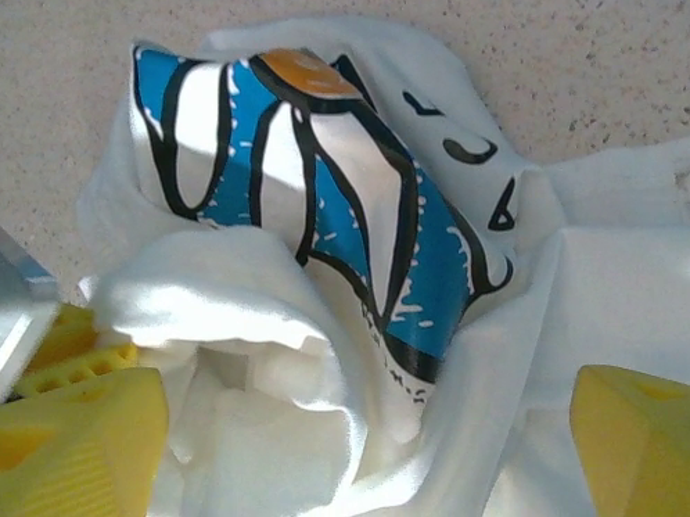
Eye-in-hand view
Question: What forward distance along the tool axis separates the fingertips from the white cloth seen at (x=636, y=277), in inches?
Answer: 4.7 inches

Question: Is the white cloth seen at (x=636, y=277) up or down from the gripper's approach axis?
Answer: Down

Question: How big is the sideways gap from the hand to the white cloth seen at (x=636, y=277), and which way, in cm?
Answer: Right by 11.5 centimetres

